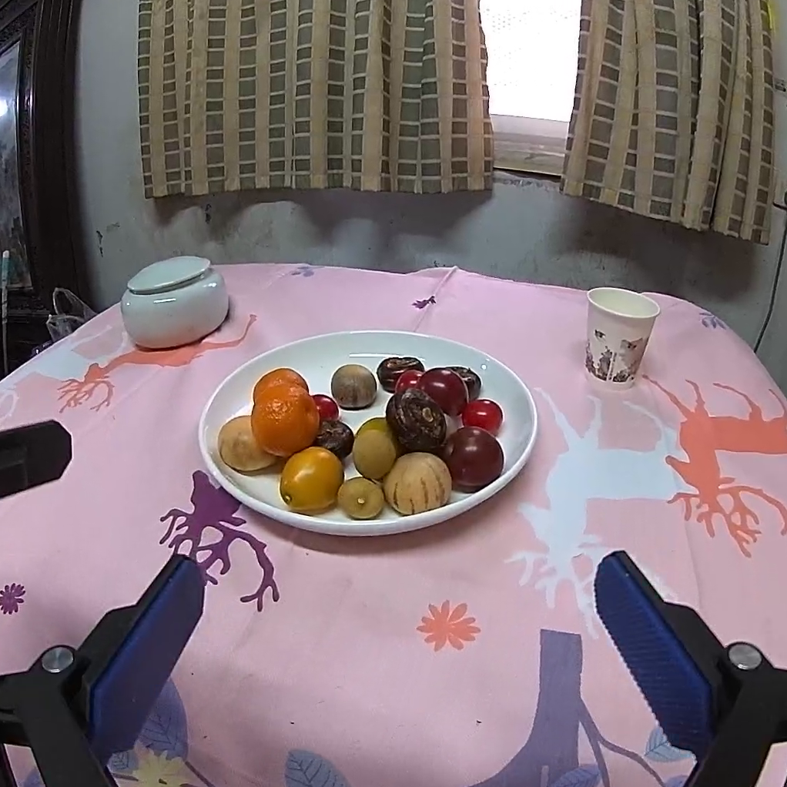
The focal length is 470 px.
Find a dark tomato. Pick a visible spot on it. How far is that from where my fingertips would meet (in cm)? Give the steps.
Where the fingertips would meet: at (406, 554), depth ~ 12.9 cm
Dark tomato: at (444, 384), depth ~ 36.5 cm
Ahead = object depth - fingertip depth = 36.5 - 12.9 = 23.6 cm
Right of the fingertips ~ 3.2 cm
Down from the fingertips ~ -6.7 cm
Total distance = sqrt(ahead**2 + right**2 + down**2) = sqrt(23.6**2 + 3.2**2 + (-6.7)**2) = 24.7 cm
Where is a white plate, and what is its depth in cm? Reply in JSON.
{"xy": [316, 356], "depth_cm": 44.3}
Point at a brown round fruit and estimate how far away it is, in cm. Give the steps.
Position in the image: (418, 481)
Opposite edges: (383, 491), (449, 474)
Size in pixels = sqrt((449 - 383)**2 + (491 - 474)**2) = 68 px
Real size ~ 4.1 cm
Depth = focal length * real size / size in pixels = 470 * 4.1 / 68 = 28.3 cm
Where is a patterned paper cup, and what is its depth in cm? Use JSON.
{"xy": [620, 318], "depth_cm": 37.7}
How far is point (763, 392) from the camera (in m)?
0.40
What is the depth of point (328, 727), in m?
0.19
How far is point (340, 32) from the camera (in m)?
0.75
